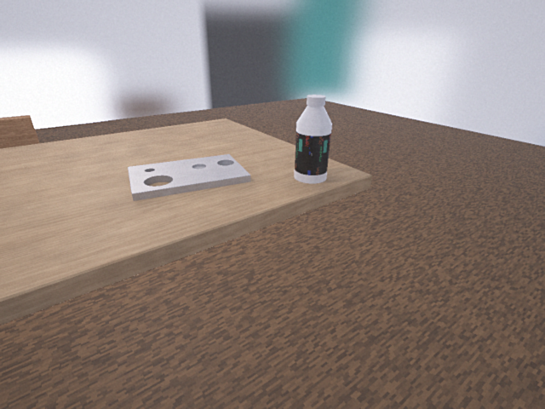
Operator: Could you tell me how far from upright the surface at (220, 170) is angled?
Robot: 90 deg.
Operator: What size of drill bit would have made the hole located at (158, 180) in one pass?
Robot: 4.6 cm.
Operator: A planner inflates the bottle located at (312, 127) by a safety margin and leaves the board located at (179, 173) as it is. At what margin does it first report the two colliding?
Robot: 8.0 cm.
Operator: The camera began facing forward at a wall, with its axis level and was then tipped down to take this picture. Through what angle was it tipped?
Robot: 28 deg.
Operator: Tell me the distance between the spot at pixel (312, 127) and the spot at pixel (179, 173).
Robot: 24.0 cm.
